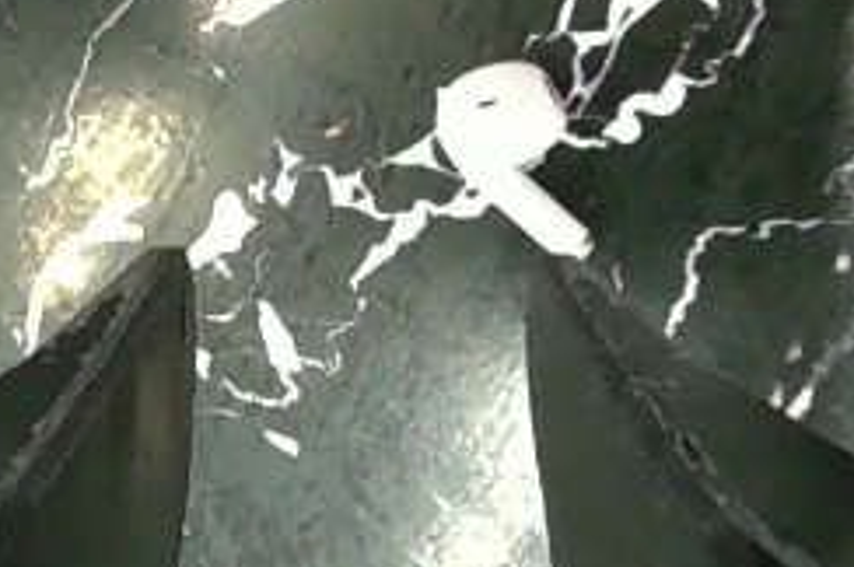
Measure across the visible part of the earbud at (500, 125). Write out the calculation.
True size: about 2.5 cm
Edges: (488, 68), (522, 229)
Size in pixels = sqrt((522 - 488)^2 + (229 - 68)^2) = 165 px
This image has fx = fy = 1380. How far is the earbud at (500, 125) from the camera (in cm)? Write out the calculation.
Distance from the camera = focal length * true size / size in pixels = 1380 * 2.5 / 165 = 20.9 cm
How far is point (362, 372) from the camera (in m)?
0.217
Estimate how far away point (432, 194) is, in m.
0.211
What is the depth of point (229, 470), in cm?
22.5
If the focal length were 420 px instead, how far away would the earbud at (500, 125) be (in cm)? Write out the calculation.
Distance from the camera = focal length * true size / size in pixels = 420 * 2.5 / 165 = 6.4 cm
